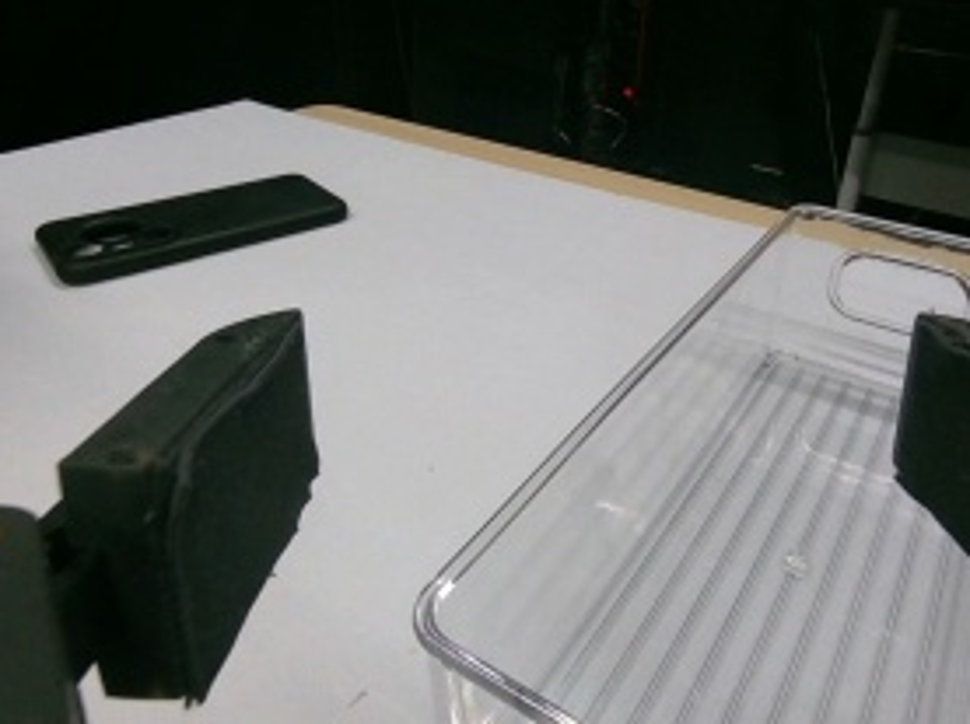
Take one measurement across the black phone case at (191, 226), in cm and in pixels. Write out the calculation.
True size ≈ 16.2 cm
Endpoints: (47, 257), (338, 196)
Size in pixels = √((338 - 47)² + (257 - 196)²) = 297 px
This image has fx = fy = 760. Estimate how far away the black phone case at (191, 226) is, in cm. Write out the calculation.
Distance from the camera = focal length · true size / size in pixels = 760 · 16.2 / 297 = 41.5 cm
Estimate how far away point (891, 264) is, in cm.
32.6
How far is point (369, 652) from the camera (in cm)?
21.2
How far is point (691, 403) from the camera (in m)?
0.26
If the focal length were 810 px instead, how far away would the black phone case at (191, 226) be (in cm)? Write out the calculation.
Distance from the camera = focal length · true size / size in pixels = 810 · 16.2 / 297 = 44.2 cm
